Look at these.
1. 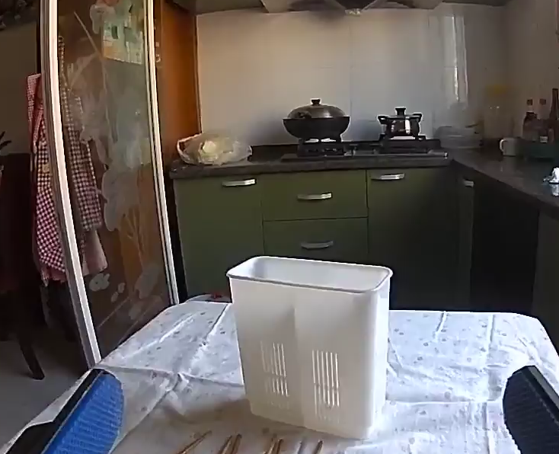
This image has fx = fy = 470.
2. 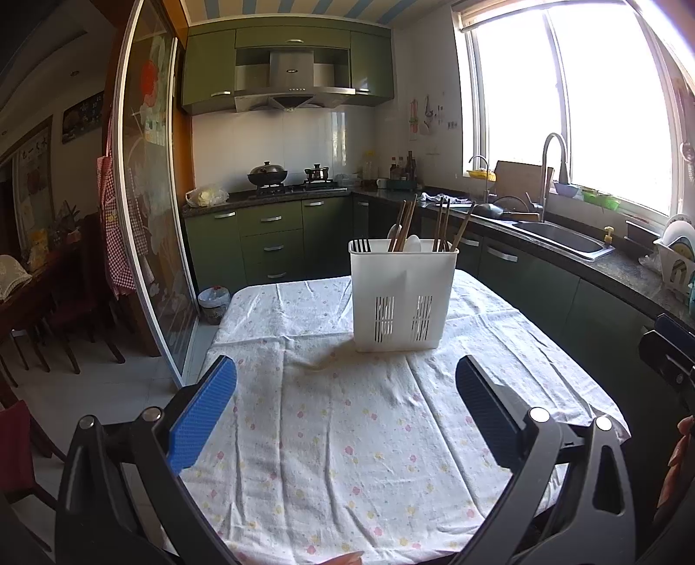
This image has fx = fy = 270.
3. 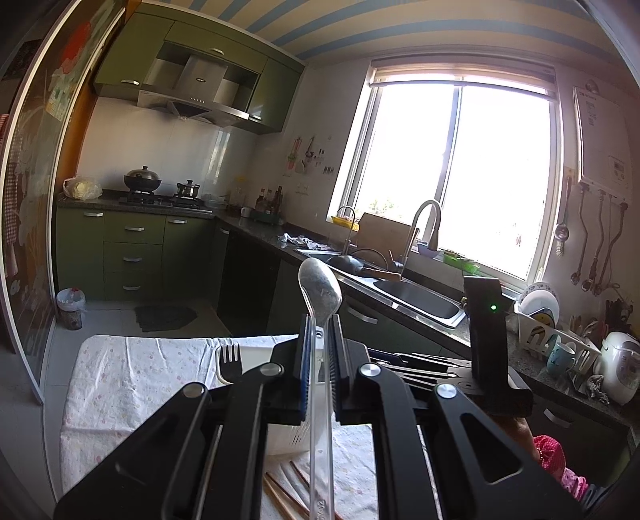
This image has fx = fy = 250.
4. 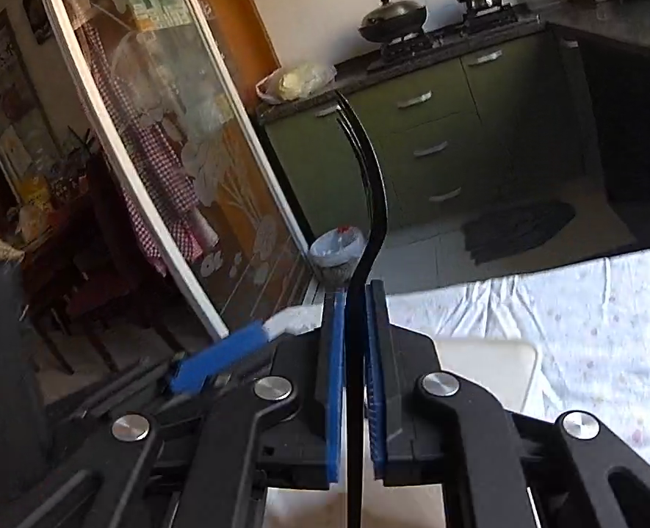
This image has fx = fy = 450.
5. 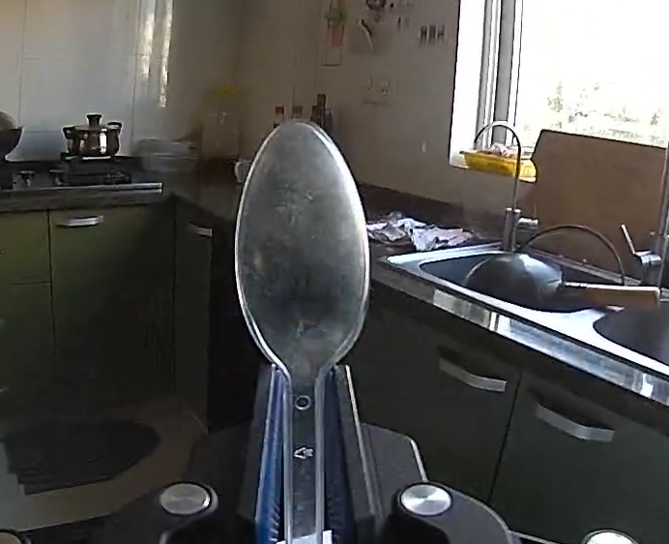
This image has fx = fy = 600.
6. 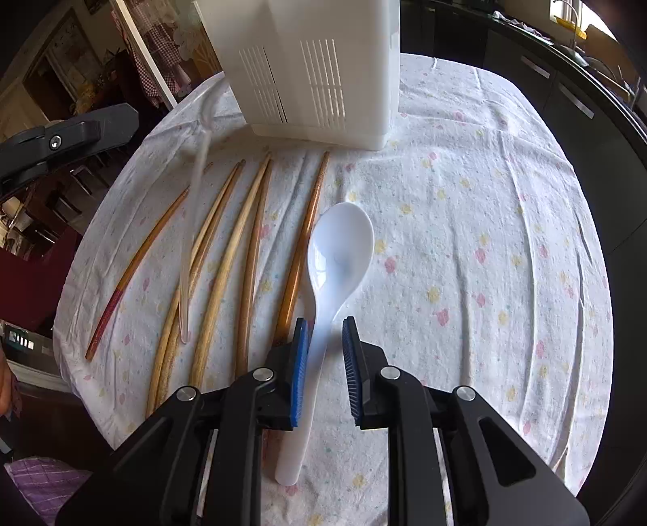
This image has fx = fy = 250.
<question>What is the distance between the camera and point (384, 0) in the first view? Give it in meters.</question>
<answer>2.18 m.</answer>
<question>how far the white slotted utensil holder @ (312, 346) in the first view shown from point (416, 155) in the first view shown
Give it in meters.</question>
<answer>1.75 m.</answer>
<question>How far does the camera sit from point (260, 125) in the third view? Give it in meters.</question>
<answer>1.89 m.</answer>
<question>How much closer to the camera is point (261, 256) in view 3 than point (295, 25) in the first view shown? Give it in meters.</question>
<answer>1.12 m.</answer>
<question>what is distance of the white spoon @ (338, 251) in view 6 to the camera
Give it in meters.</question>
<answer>0.15 m.</answer>
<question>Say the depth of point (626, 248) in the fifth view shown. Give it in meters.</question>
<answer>1.01 m.</answer>
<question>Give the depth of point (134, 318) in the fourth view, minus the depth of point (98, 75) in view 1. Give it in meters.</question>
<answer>1.05 m.</answer>
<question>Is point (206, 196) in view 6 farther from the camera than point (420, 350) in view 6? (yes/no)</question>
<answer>Yes.</answer>
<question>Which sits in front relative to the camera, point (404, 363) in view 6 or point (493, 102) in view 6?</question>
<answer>Point (404, 363) in view 6.</answer>
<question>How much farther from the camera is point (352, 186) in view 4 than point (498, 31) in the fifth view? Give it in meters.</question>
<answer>0.40 m.</answer>
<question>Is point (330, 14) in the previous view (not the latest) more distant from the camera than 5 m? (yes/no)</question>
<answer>No.</answer>
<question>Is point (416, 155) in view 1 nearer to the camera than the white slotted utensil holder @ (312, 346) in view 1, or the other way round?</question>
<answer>The white slotted utensil holder @ (312, 346) in view 1.</answer>
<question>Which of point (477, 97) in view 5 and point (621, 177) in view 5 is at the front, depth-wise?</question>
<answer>Point (621, 177) in view 5.</answer>
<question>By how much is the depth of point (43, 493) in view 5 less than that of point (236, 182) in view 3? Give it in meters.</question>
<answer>0.81 m.</answer>
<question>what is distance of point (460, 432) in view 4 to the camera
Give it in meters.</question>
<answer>0.07 m.</answer>
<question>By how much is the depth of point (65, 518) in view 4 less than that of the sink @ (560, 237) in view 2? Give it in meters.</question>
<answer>0.81 m.</answer>
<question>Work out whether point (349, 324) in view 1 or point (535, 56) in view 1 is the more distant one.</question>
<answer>Point (535, 56) in view 1.</answer>
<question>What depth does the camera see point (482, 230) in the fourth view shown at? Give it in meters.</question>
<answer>1.88 m.</answer>
